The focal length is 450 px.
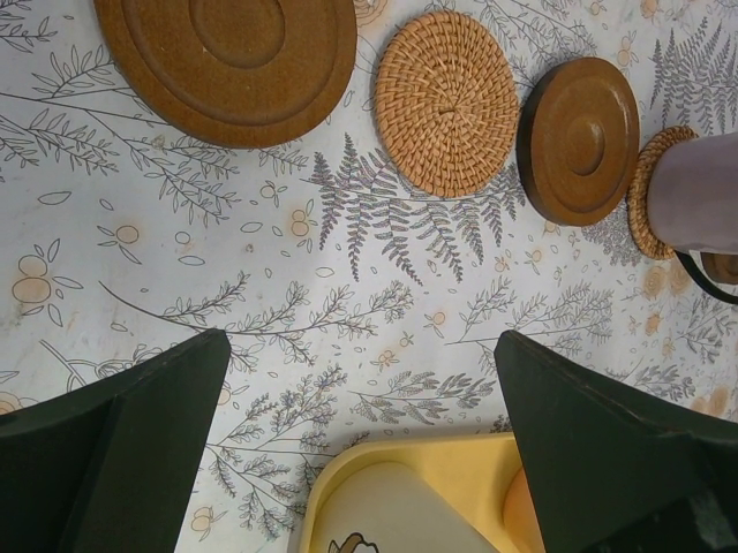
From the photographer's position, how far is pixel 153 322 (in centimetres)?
20.4

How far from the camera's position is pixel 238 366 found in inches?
8.87

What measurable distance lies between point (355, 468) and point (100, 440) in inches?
8.00

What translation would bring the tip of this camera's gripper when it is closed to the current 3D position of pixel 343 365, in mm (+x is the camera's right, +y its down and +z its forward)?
(-13, 28, 104)

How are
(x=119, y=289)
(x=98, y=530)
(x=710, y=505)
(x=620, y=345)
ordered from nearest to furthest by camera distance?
(x=710, y=505) → (x=98, y=530) → (x=119, y=289) → (x=620, y=345)

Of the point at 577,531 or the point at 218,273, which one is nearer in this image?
the point at 577,531

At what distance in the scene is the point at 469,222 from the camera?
0.277 m

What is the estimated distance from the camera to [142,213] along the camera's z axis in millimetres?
194

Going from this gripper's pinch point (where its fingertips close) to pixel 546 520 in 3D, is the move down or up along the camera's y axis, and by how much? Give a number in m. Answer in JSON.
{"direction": "down", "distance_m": 0.040}

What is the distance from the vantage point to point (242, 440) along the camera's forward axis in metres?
0.233

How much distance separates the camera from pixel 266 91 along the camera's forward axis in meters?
0.200

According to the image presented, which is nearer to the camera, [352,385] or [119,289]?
[119,289]

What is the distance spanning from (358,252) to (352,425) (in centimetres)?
10.2

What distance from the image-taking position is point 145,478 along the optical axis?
95mm

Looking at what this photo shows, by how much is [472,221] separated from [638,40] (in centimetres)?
19.3

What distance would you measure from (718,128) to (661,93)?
0.092 meters

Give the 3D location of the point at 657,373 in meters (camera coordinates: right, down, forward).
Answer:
(0.263, 0.084, 0.408)

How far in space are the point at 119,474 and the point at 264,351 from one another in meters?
0.146

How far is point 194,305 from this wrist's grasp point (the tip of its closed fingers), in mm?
101

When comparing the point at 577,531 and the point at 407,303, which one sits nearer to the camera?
the point at 577,531

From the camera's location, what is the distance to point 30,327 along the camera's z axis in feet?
0.597

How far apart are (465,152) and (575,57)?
11.5 cm

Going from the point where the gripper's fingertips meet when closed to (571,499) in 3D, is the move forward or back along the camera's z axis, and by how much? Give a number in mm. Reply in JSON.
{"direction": "back", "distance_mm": 53}

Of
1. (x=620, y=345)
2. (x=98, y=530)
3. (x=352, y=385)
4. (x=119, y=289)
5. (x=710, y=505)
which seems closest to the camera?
(x=710, y=505)

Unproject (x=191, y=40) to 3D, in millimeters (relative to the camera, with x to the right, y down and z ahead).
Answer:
(-75, -100, 184)

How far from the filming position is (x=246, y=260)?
218 millimetres

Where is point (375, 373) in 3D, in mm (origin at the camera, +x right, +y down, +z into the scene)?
(2, 54, 264)
